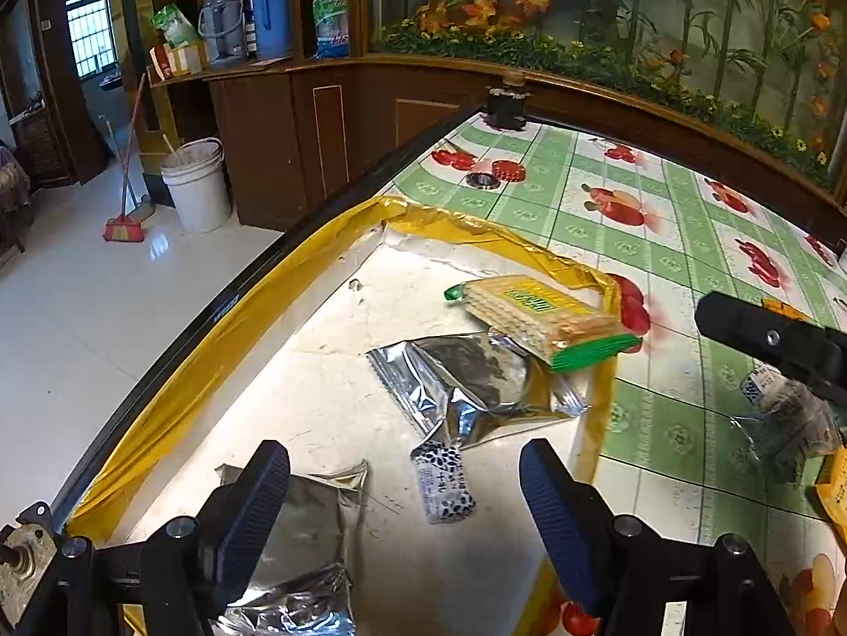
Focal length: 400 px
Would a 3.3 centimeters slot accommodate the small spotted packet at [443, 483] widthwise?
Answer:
Yes.
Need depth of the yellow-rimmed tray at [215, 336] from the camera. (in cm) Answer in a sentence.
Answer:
The yellow-rimmed tray at [215, 336] is at a depth of 19.1 centimeters.
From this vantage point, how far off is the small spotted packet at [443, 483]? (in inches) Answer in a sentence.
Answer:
The distance from the camera to the small spotted packet at [443, 483] is 6.8 inches.
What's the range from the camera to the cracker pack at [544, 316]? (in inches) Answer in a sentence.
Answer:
The estimated depth of the cracker pack at [544, 316] from the camera is 7.6 inches.
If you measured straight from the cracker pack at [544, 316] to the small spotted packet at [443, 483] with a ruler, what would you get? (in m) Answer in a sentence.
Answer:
The cracker pack at [544, 316] and the small spotted packet at [443, 483] are 0.095 meters apart.
